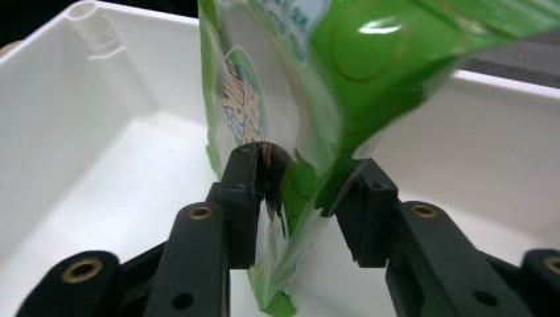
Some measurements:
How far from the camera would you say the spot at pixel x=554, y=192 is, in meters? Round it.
Roughly 0.12 m.

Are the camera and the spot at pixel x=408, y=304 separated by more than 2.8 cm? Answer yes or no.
Yes.

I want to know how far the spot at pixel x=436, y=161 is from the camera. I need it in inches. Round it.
Roughly 5 in.

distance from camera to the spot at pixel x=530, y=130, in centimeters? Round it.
Roughly 11 cm.

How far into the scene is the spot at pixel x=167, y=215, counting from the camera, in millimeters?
Roughly 176 mm.

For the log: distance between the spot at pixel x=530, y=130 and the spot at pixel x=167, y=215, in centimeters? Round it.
Roughly 18 cm.

